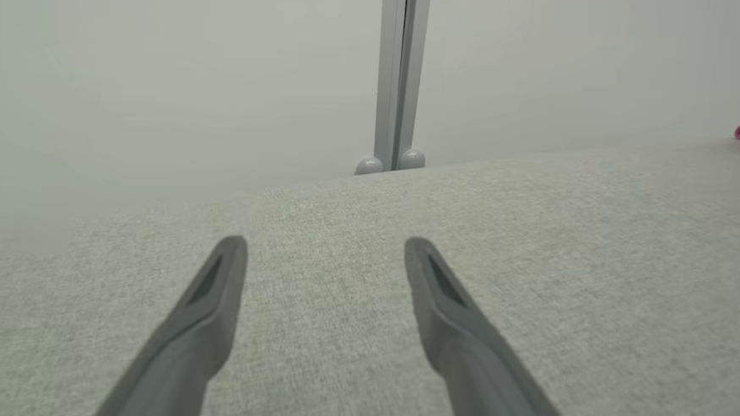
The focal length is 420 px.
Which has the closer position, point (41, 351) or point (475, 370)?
point (475, 370)

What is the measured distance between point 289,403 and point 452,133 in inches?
21.37

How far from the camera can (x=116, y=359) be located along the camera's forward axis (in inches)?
6.10

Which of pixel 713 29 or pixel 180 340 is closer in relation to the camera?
pixel 180 340

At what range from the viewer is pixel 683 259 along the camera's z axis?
20.0cm

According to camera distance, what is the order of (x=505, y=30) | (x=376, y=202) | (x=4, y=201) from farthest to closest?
1. (x=505, y=30)
2. (x=4, y=201)
3. (x=376, y=202)

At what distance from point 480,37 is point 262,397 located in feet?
1.801

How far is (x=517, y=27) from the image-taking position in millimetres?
576

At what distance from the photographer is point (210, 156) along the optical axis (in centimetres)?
51.0

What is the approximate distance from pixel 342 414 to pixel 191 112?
17.25 inches

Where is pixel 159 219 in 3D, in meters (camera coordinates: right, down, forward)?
(-0.137, 0.007, 0.260)

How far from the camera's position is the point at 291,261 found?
21.3cm

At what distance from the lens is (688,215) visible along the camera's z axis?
0.771ft

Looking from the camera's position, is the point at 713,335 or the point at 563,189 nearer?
the point at 713,335

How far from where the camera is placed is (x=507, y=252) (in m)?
0.210

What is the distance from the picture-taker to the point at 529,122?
0.664 meters

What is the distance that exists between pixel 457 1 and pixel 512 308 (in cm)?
47.0

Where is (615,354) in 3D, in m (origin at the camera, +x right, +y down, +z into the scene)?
(0.088, 0.053, 0.151)

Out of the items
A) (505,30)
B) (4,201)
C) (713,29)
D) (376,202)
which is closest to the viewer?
(376,202)

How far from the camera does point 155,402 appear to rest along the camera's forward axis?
2.33 inches

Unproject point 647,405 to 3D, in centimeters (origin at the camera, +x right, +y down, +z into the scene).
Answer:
(8.9, 6.3, 13.4)

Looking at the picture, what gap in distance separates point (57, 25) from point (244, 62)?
190 mm
